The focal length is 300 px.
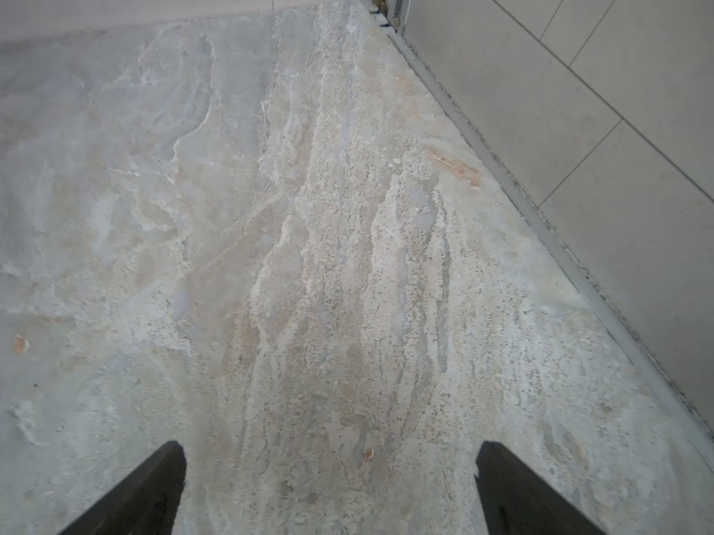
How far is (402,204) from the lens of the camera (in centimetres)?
23.4

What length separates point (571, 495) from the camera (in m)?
0.159

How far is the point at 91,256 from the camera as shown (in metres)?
0.177

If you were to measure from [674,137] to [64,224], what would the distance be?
0.378 meters

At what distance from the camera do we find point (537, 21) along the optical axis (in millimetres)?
252

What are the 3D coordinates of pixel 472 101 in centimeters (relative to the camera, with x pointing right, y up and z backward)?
(11.1, 15.0, -31.4)

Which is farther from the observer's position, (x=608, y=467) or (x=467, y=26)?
(x=467, y=26)

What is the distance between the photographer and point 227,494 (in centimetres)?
13.3

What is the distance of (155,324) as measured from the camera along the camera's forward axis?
6.47 inches

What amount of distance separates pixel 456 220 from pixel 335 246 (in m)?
0.095

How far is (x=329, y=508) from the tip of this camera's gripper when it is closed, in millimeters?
70

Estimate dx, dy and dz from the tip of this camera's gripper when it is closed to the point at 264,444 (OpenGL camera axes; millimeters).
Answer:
(-40, -29, -53)

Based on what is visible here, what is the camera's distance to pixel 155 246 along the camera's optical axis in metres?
0.187

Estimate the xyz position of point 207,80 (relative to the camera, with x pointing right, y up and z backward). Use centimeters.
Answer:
(-14.1, 16.1, -27.6)

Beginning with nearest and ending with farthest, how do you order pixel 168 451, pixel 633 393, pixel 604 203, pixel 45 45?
pixel 168 451, pixel 633 393, pixel 604 203, pixel 45 45

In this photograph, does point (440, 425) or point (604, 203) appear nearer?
point (440, 425)

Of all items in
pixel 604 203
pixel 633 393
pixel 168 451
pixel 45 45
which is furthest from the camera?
pixel 45 45

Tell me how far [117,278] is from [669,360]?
13.94 inches

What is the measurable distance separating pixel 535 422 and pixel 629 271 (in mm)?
122

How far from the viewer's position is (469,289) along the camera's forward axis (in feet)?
0.681

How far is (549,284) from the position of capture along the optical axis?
220 millimetres

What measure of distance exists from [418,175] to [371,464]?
196 millimetres

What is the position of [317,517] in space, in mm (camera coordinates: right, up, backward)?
(-19, -111, -136)

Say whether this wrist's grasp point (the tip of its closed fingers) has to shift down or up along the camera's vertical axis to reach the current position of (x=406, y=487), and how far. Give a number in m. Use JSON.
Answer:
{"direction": "down", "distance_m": 0.048}

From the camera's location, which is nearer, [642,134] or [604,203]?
[642,134]

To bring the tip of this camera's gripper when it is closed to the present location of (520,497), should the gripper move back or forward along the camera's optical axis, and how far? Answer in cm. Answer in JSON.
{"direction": "back", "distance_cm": 1.8}

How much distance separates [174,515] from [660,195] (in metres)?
0.286
